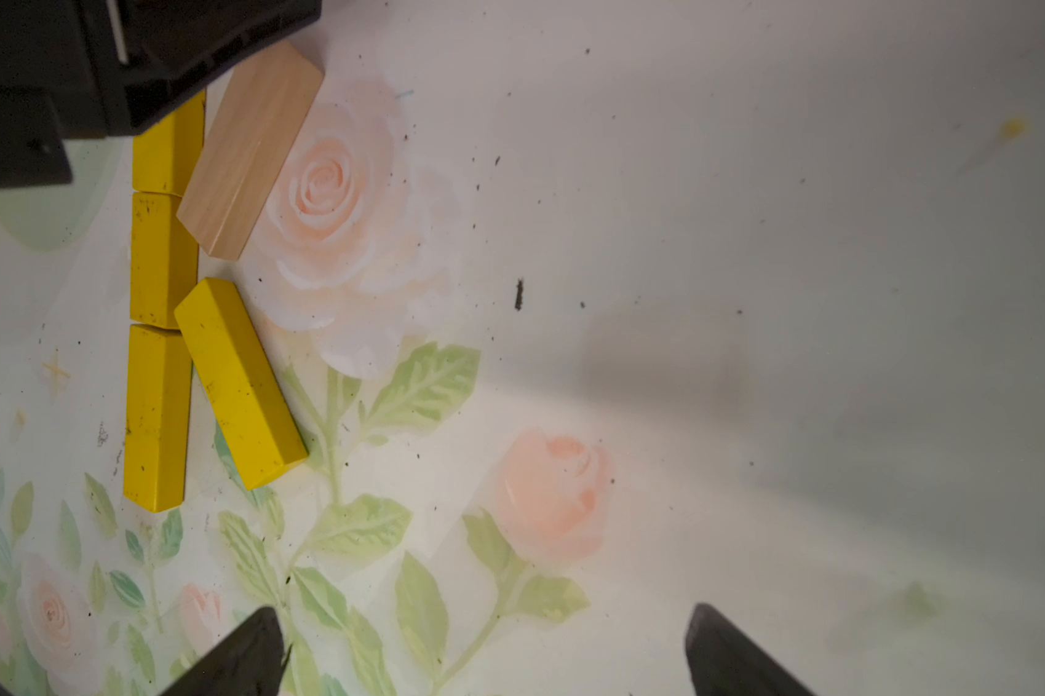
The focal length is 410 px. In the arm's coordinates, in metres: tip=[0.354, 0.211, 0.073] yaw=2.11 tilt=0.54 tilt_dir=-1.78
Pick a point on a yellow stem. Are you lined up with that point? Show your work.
Yellow stem: pixel (155, 414)
Going straight down, the gripper lands at: (554, 512)
Gap right in the image ≈ -0.209 m
Gap up in the image ≈ 0.023 m
Image right, in the arm's axes = (cos(yaw), sin(yaw)) = (cos(2.11), sin(2.11)) = (-0.513, 0.858)
Image up, in the arm's axes = (-sin(yaw), cos(yaw)) = (-0.858, -0.513)
Move = gap right × image right + gap up × image up = -0.209 × (-0.513, 0.858) + 0.023 × (-0.858, -0.513) = (0.087, -0.191) m
New position = tip + move = (0.354, 0.211) + (0.087, -0.191) = (0.441, 0.020) m
Distance to move = √(0.087² + (-0.191)²) = 0.210 m
Lined up (within 0.02 m)? 0.210 ≥ 0.02, so no
